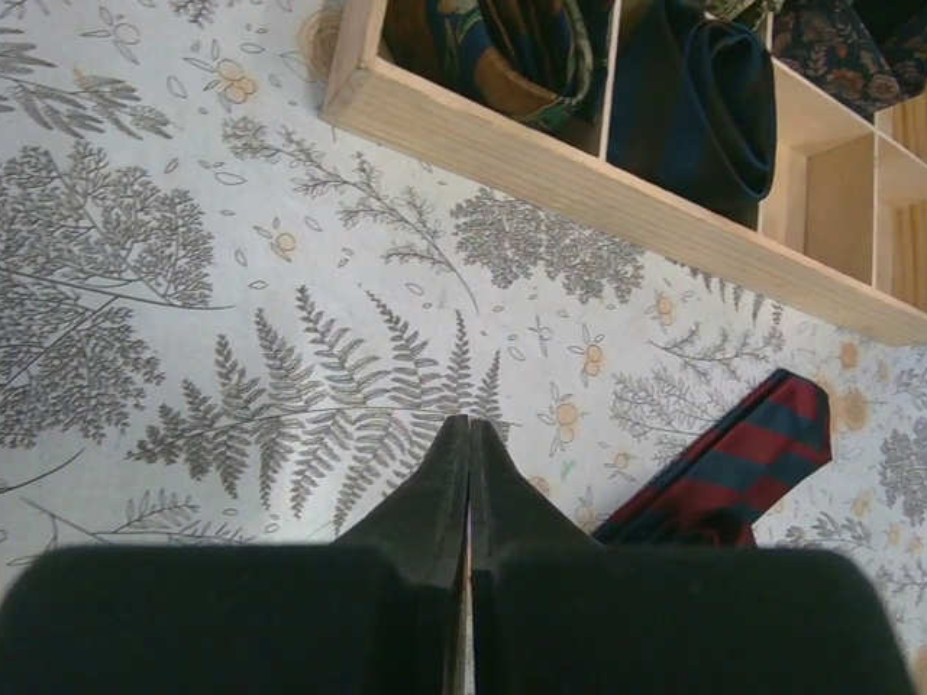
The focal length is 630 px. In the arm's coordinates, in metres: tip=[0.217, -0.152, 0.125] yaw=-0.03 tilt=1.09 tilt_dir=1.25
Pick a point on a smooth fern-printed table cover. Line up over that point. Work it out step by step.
Smooth fern-printed table cover: pixel (200, 297)
Spot straight below the gripper: (332, 436)
Offset right in the image ≈ -0.053 m
Offset up in the image ≈ 0.051 m
Image right, in the arm's axes = (cos(yaw), sin(yaw)) = (cos(-0.03), sin(-0.03)) = (1.000, -0.030)
Image up, in the arm's axes = (-sin(yaw), cos(yaw)) = (0.030, 1.000)
Move = offset right * image right + offset up * image up = -0.053 * (1.000, -0.030) + 0.051 * (0.030, 1.000) = (-0.051, 0.053) m
Goal = tip + move = (0.217, -0.152) + (-0.051, 0.053) = (0.166, -0.099) m
Length of the move = sqrt((-0.051)^2 + 0.053^2) = 0.074 m
Lined up to begin with (within 0.02 m)? 0.074 >= 0.02, so no
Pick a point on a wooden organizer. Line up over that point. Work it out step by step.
Wooden organizer: pixel (848, 252)
Spot straight below the gripper: (332, 436)
Offset right in the image ≈ 0.320 m
Offset up in the image ≈ 0.118 m
Image right, in the arm's axes = (cos(yaw), sin(yaw)) = (cos(-0.03), sin(-0.03)) = (1.000, -0.030)
Image up, in the arm's axes = (-sin(yaw), cos(yaw)) = (0.030, 1.000)
Move = offset right * image right + offset up * image up = 0.320 * (1.000, -0.030) + 0.118 * (0.030, 1.000) = (0.324, 0.108) m
Goal = tip + move = (0.217, -0.152) + (0.324, 0.108) = (0.541, -0.044) m
Length of the move = sqrt(0.324^2 + 0.108^2) = 0.342 m
Lined up to begin with (within 0.02 m)? 0.342 >= 0.02, so no
